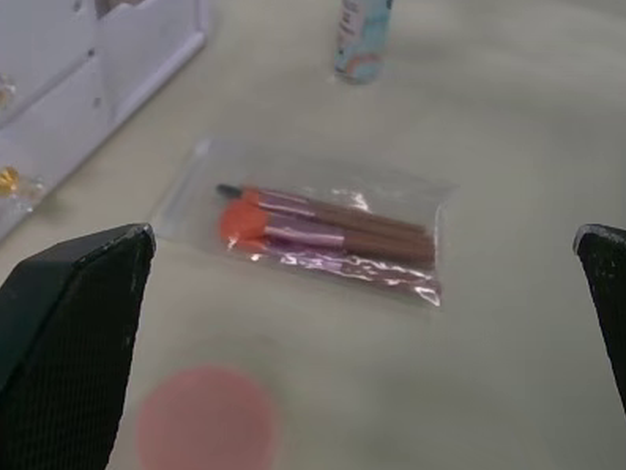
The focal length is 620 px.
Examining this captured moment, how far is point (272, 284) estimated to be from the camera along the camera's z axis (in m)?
0.315

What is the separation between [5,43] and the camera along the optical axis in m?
0.245

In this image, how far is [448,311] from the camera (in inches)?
12.34

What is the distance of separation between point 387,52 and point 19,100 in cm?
27.8

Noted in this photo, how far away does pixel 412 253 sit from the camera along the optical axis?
0.325 m

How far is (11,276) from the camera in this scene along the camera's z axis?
0.244 ft

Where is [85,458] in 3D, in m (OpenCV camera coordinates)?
(-0.027, 0.026, 0.074)

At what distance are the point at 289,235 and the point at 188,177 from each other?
0.249 feet

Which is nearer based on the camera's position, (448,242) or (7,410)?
(7,410)

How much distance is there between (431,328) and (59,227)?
0.642ft

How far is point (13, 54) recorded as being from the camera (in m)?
0.250

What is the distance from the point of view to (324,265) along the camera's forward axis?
1.052 feet

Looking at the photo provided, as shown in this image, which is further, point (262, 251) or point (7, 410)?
point (262, 251)

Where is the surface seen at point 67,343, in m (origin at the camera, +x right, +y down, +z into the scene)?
(-0.027, 0.012, 0.069)

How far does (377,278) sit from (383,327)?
0.027 meters

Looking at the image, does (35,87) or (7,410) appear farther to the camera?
(35,87)

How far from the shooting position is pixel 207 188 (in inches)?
13.96

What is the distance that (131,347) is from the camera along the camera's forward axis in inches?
3.57

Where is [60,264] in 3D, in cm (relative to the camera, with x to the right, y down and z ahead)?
(-3.1, 0.3, 7.6)

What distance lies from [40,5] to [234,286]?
0.155m

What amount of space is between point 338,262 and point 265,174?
0.078m
